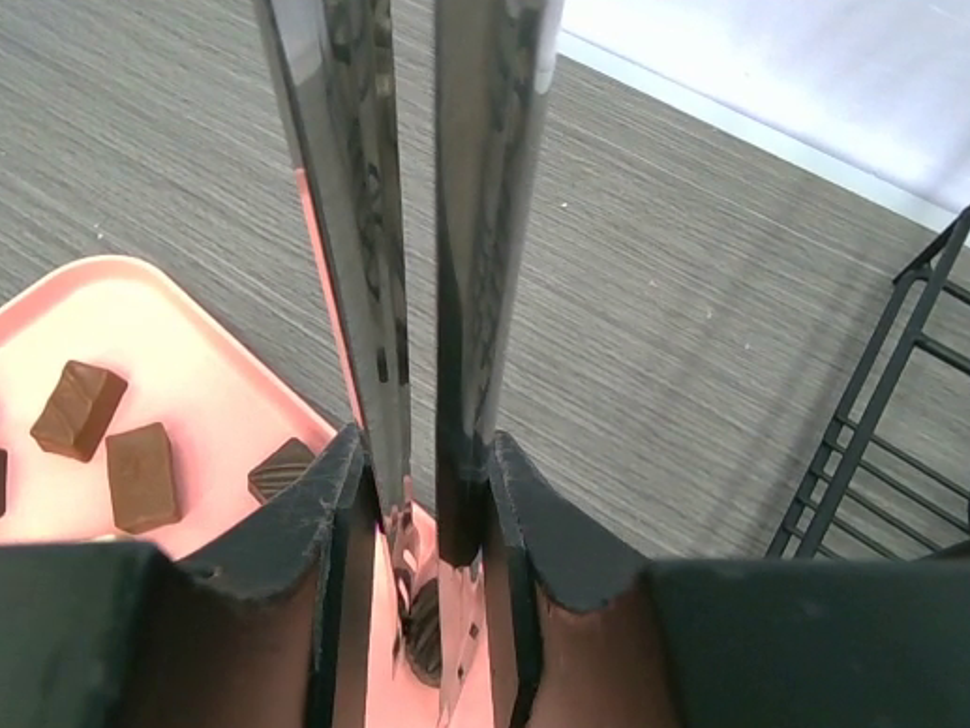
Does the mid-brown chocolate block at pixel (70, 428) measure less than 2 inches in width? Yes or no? yes
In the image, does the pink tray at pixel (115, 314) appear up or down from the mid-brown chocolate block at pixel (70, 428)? up
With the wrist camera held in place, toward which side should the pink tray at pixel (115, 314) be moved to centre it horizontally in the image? right
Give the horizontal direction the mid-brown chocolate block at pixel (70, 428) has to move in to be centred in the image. right
